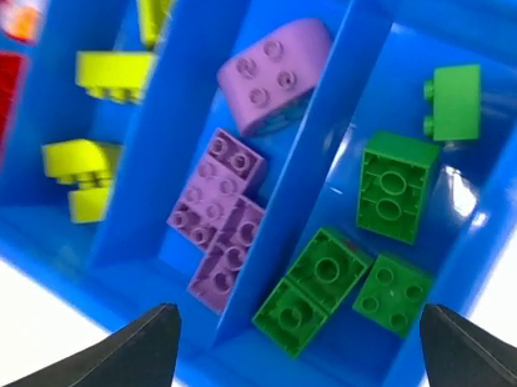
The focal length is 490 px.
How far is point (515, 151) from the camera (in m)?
0.165
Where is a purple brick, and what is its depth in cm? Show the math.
Position in the image: (265, 80)
Edge pixels: (258, 42), (297, 101)
Apparent size = √((297 - 258)² + (101 - 42)²) = 71 px
Actual size ≈ 3.4 cm
Depth = focal length × actual size / apparent size = 490 × 3.4 / 71 = 23.5 cm
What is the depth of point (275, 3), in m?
0.271
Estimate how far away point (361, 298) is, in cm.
24.5
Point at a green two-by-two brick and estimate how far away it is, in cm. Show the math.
Position in the image: (331, 265)
Edge pixels: (273, 339), (349, 242)
Apparent size = √((349 - 273)² + (339 - 242)²) = 123 px
Actual size ≈ 6.7 cm
Depth = focal length × actual size / apparent size = 490 × 6.7 / 123 = 26.7 cm
